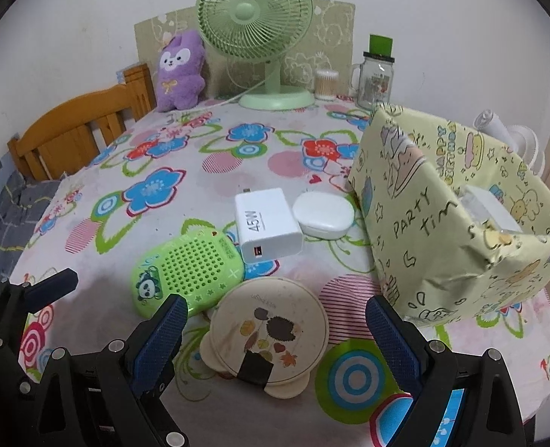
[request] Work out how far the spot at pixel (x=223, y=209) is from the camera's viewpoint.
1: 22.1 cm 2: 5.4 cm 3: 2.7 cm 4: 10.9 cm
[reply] 1
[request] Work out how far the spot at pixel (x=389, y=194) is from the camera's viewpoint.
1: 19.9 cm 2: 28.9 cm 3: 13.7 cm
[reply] 3
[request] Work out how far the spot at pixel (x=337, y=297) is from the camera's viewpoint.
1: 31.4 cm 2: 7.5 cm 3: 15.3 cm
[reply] 3
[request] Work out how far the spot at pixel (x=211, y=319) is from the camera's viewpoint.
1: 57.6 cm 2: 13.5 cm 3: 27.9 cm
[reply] 2
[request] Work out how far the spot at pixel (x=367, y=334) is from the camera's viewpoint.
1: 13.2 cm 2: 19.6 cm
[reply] 1
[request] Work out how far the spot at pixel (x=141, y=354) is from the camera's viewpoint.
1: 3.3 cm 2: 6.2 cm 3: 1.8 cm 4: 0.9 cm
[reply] 2
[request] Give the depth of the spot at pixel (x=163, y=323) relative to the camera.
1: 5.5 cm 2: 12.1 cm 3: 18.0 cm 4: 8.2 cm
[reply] 4
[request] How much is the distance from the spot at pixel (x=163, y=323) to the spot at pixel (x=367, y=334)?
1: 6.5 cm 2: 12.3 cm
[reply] 2
